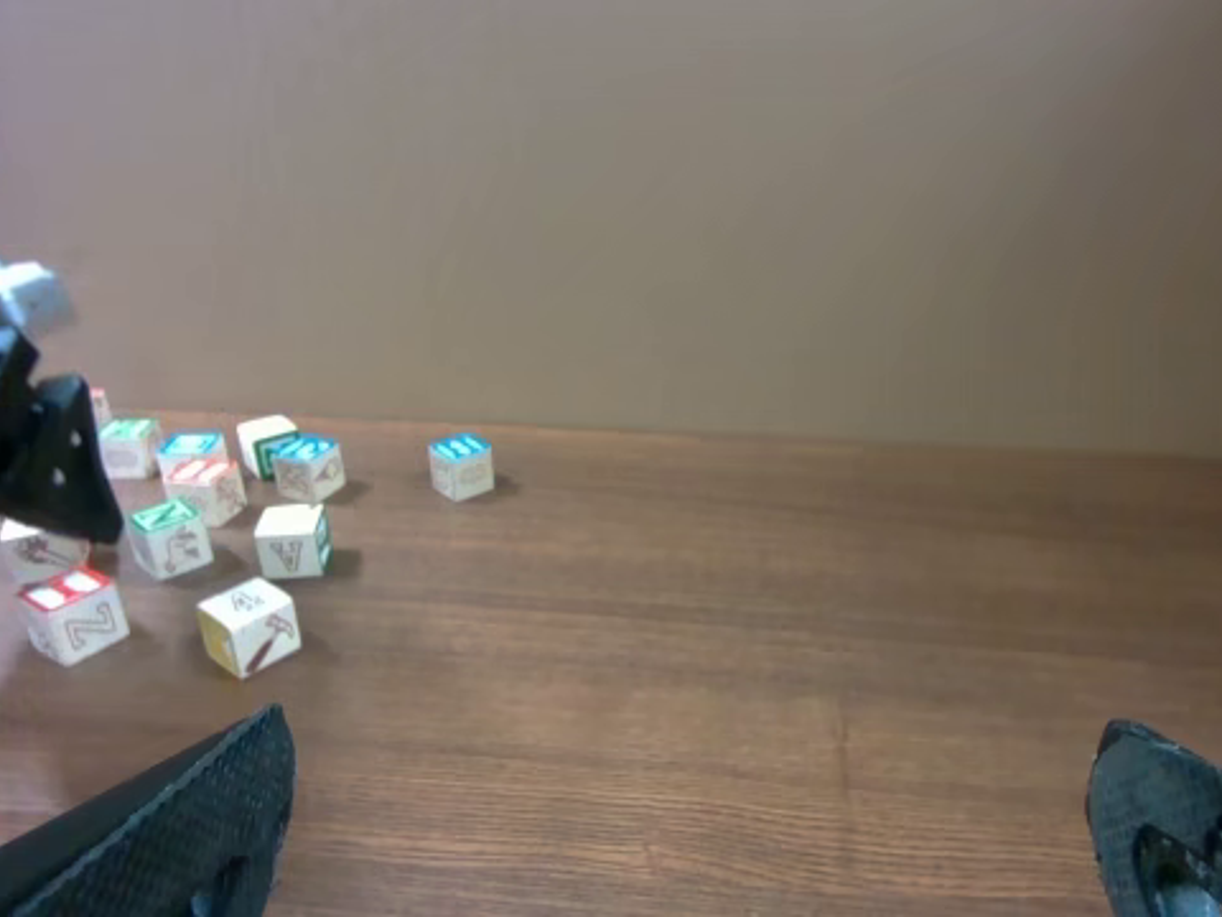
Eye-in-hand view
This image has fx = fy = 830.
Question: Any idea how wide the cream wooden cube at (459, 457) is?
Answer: 4.0 cm

